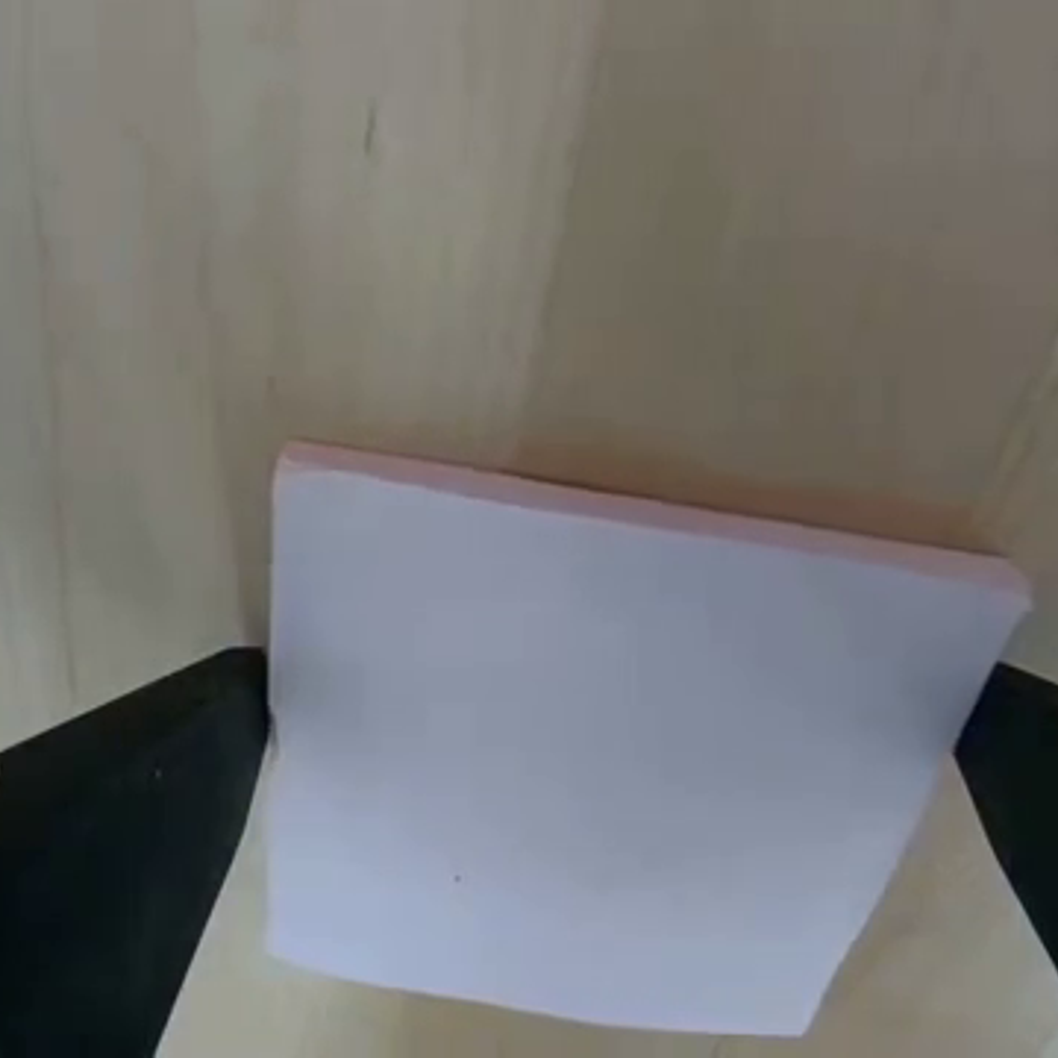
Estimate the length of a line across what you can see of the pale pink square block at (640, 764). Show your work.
Real span: about 7.4 cm
Opposite edges: (272, 702), (921, 813)
Span in pixels = sqrt((921 - 272)^2 + (813 - 702)^2) = 658 px
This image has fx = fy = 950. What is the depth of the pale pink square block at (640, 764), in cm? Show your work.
Depth = focal length * real span / span in pixels = 950 * 7.4 / 658 = 10.7 cm
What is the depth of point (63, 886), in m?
0.07
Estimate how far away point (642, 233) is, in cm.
8.0
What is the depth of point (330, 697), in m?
0.10
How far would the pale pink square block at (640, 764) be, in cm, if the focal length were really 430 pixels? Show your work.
Depth = focal length * real span / span in pixels = 430 * 7.4 / 658 = 4.8 cm
